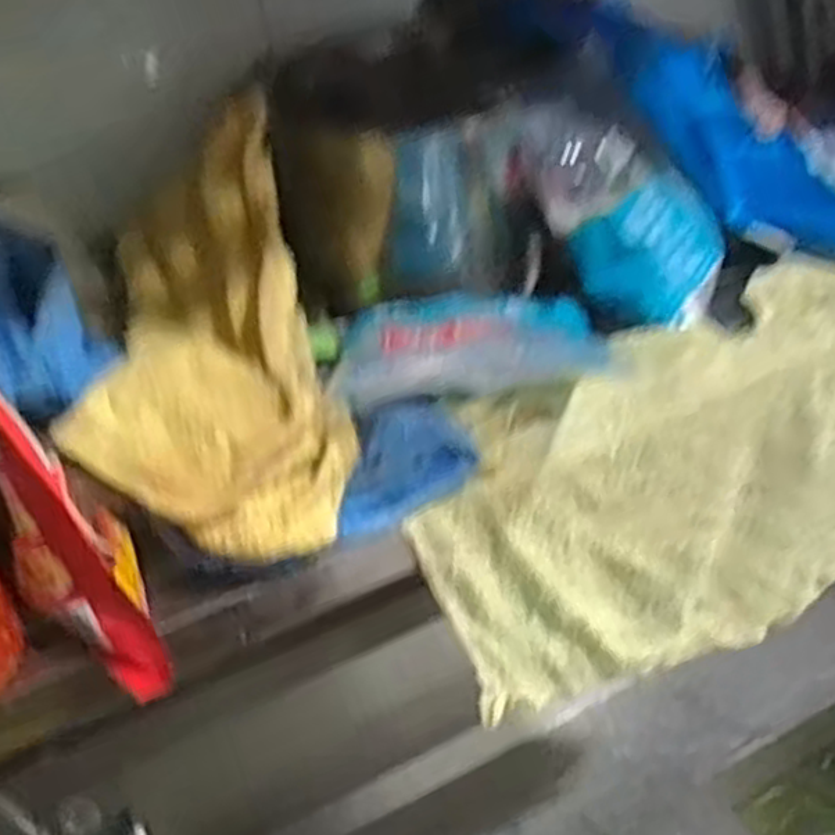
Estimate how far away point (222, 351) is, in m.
0.360
